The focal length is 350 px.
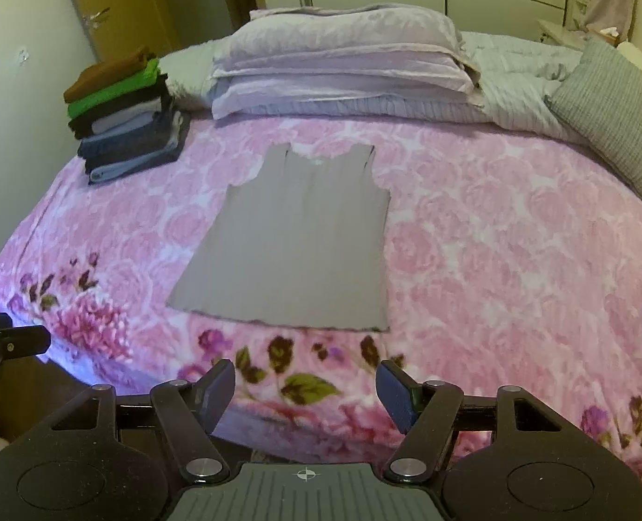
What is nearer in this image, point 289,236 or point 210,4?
point 289,236

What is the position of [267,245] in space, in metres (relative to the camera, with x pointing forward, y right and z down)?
(0.640, -0.100, -0.029)

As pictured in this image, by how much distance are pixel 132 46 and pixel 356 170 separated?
1.998 m

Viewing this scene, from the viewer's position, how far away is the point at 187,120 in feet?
3.173

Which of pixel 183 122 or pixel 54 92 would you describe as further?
pixel 54 92

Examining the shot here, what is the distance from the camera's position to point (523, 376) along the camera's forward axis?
427mm

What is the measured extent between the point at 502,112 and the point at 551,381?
2.198 ft

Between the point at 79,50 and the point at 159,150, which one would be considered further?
the point at 79,50

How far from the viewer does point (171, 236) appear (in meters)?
0.685

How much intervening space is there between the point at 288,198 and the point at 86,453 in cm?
69.1

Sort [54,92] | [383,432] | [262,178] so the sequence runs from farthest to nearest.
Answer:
[54,92] > [262,178] > [383,432]

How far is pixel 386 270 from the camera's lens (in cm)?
57.7

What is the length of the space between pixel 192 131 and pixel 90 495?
3.587 feet

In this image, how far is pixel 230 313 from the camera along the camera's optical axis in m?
0.548

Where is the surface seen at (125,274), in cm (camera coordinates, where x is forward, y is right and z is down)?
(62.7, -39.9, 2.5)

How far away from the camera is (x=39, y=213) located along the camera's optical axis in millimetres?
790

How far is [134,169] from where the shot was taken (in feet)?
2.897

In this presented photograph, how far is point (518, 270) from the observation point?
543mm

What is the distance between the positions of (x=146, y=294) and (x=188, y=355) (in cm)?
16.5

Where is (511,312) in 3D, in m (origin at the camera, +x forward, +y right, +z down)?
(0.496, 0.310, 0.080)

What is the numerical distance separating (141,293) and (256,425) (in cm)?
32.9

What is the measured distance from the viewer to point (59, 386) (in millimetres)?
1098

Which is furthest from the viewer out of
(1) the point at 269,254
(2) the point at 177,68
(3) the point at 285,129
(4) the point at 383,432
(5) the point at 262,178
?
(2) the point at 177,68
